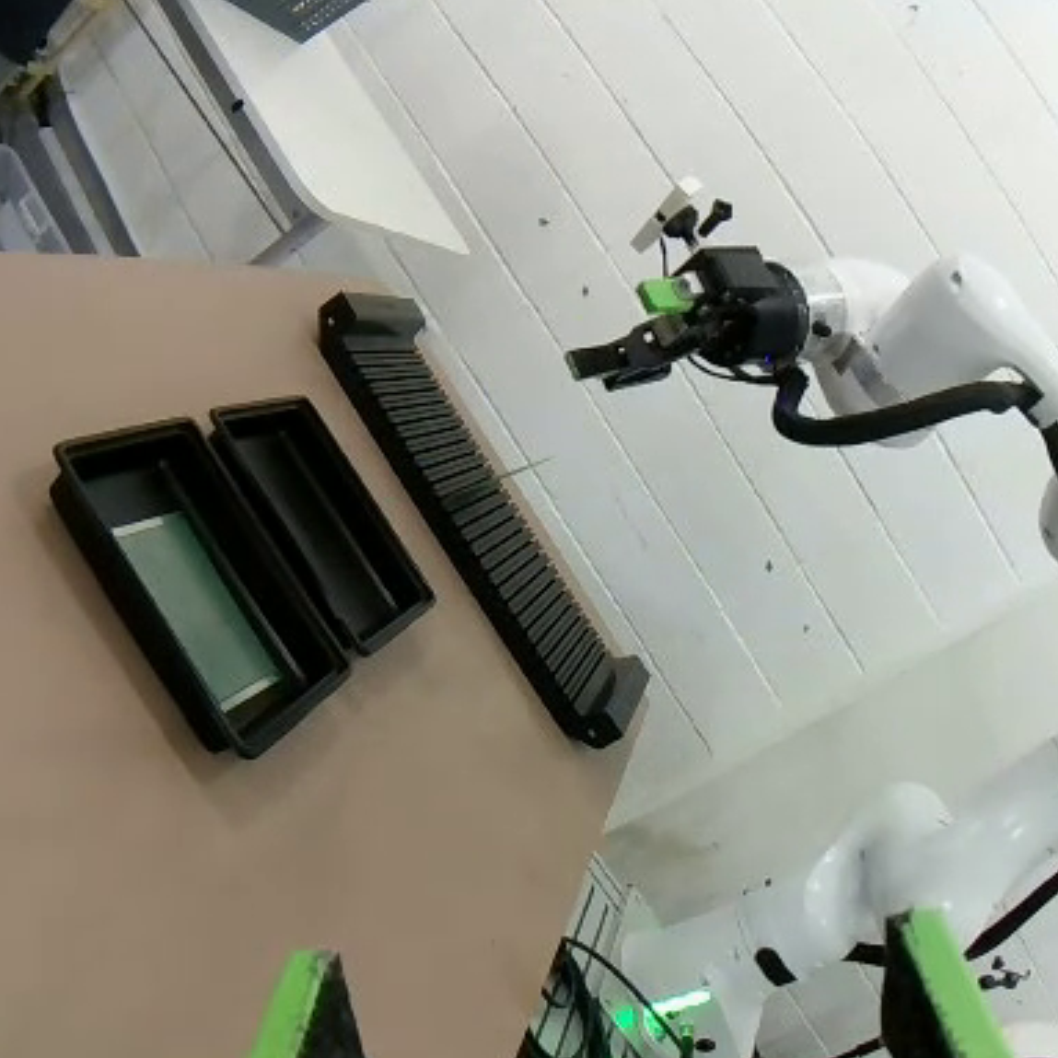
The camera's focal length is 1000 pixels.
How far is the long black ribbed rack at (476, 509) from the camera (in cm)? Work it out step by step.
True span ≈ 47.0 cm
Opposite edges: (346, 295), (625, 737)
Span in pixels = √((625 - 346)² + (737 - 295)²) = 523 px
Depth = focal length × true span / span in pixels = 1000 × 47.0 / 523 = 89.9 cm
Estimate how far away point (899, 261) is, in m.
1.827
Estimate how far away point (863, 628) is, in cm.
199.6
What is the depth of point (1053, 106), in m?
1.686
